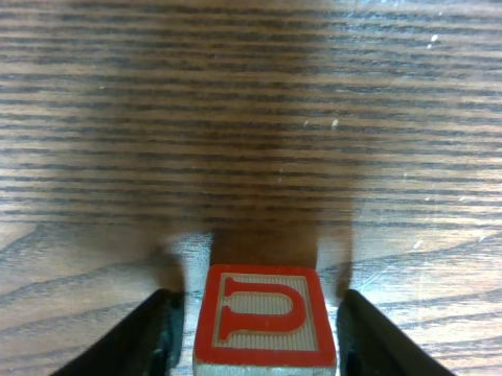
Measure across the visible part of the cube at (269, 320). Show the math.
Actual size ≈ 2.9 cm
Endpoints: (199, 320), (327, 320)
Size in the image = 327 - 199 = 128 px
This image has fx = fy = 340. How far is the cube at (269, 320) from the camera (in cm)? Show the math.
Distance from the camera = focal length · actual size / size in the image = 340 · 2.9 / 128 = 7.7 cm
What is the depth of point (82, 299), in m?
0.10
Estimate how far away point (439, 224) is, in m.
0.09
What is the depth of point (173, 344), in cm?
8.8
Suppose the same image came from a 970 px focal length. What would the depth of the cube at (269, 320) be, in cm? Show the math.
Distance from the camera = focal length · actual size / size in the image = 970 · 2.9 / 128 = 22.0 cm
